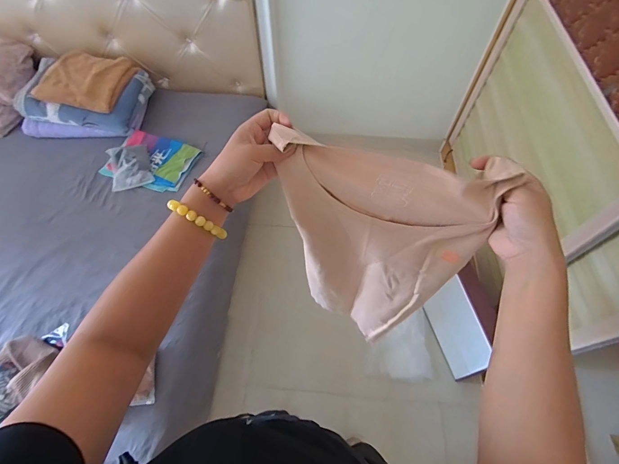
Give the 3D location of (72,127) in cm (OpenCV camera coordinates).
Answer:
(-108.6, -48.1, 150.4)

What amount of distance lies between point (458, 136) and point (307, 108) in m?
0.846

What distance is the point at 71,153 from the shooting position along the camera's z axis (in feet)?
4.957

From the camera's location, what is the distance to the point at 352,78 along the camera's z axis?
1746 mm

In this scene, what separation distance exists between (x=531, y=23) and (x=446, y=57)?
0.455m

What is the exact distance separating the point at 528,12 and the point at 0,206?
2.250 metres

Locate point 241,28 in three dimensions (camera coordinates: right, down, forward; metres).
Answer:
(-0.301, -0.901, 1.452)

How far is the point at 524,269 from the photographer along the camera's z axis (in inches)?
14.00

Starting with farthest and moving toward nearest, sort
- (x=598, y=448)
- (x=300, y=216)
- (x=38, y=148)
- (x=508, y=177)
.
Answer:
(x=38, y=148) > (x=598, y=448) > (x=300, y=216) > (x=508, y=177)

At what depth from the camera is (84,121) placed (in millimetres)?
1481

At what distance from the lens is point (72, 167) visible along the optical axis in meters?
1.475

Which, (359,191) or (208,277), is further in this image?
(208,277)

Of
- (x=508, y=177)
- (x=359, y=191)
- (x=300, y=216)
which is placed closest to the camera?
(x=508, y=177)

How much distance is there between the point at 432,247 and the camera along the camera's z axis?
0.443 meters

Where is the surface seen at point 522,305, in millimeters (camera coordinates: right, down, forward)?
(227, 79, 350)

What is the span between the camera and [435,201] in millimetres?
403

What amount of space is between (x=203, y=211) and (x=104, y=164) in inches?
52.66

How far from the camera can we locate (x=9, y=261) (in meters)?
1.256

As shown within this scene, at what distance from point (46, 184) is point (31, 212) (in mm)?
154

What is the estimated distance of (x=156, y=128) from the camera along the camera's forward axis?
1.705 m

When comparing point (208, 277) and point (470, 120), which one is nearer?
point (208, 277)

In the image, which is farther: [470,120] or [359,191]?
[470,120]

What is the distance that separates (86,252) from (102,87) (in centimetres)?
73.2
